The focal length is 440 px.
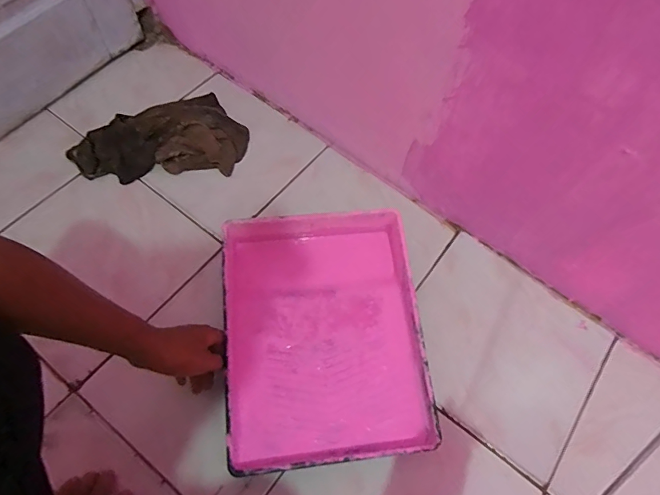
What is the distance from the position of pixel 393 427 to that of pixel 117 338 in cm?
38.0

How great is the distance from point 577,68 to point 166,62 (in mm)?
817

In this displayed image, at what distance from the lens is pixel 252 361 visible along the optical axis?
638 mm

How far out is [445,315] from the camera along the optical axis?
0.713 m

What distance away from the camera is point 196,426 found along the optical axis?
629 mm

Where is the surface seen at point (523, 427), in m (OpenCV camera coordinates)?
(0.284, 0.265, 0.641)

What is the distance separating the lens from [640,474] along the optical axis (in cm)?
61.5

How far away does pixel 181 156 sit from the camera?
2.669ft

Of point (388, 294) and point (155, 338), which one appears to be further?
point (388, 294)

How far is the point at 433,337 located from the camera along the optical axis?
0.689 metres

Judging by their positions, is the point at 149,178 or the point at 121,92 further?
the point at 121,92

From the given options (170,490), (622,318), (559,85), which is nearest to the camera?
(559,85)

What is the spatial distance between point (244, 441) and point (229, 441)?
0.78 inches

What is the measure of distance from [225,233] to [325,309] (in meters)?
0.193

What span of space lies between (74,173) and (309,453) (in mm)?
629

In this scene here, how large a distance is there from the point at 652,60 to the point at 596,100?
0.065 metres

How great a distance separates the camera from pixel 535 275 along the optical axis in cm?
74.1

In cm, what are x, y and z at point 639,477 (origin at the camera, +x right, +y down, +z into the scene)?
(44.1, 32.8, 61.7)

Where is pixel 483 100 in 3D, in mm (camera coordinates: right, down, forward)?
(198, -189, 562)

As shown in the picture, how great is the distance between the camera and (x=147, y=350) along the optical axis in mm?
497

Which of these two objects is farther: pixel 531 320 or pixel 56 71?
pixel 56 71

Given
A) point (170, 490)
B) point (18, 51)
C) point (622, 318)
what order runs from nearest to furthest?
1. point (170, 490)
2. point (622, 318)
3. point (18, 51)

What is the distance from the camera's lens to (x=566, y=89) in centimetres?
47.7
